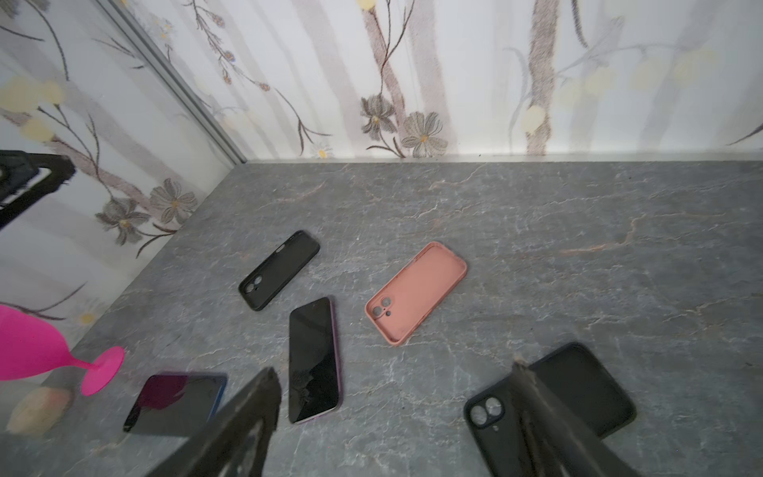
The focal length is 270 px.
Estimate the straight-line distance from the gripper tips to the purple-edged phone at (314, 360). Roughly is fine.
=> 0.31 m
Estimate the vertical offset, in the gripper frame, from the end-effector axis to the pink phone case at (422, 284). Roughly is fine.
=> 0.16 m down
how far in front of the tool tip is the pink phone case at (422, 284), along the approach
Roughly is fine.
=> 0.25 m
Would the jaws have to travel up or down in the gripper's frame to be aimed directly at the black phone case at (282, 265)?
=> Down
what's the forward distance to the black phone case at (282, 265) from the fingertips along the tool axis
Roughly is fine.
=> 0.35 m
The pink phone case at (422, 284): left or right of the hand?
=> Right
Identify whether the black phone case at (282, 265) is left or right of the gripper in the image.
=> Left
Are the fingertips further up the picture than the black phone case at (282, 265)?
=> No
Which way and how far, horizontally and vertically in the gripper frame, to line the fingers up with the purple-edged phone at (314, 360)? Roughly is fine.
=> 0.10 m to the left, 0.23 m down
